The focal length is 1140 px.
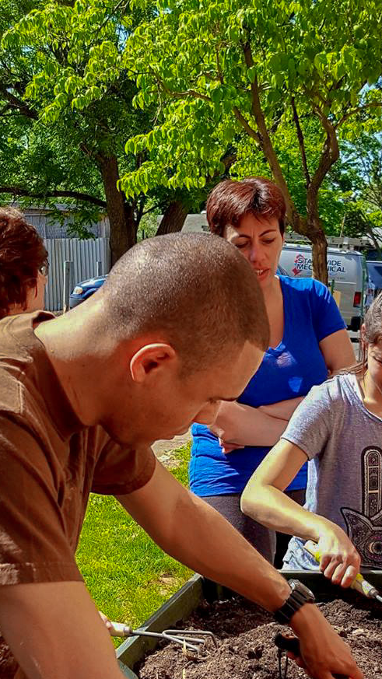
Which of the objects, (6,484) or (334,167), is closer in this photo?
(6,484)

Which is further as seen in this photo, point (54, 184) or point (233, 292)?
point (54, 184)

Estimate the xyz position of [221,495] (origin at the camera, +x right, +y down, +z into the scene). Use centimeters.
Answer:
(9, 47, 343)

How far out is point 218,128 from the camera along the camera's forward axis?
36.6 ft

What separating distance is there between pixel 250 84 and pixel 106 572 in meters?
5.78

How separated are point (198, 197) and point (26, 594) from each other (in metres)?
19.4

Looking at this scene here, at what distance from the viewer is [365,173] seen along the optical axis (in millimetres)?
39616

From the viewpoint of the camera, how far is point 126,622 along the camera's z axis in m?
5.74

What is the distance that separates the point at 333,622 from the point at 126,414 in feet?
4.65

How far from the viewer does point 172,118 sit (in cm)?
1107

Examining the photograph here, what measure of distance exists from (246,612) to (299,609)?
755 mm

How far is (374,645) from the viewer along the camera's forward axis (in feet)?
8.23

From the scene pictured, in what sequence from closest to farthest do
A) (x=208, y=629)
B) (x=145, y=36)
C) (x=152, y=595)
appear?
(x=208, y=629)
(x=152, y=595)
(x=145, y=36)

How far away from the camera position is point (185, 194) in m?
20.5

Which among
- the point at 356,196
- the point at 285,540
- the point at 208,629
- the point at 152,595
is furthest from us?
the point at 356,196

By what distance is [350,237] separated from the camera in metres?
47.4

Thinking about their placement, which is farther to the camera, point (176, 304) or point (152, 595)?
point (152, 595)

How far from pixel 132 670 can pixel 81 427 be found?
3.82ft

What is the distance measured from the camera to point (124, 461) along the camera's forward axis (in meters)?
1.78

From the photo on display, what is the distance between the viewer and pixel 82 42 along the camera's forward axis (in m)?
13.3

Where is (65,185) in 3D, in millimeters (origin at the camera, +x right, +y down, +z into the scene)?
(-2312, -2790, 21574)

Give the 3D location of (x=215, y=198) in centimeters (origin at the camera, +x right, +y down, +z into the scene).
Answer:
(7, -41, 350)

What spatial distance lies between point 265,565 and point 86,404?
834mm
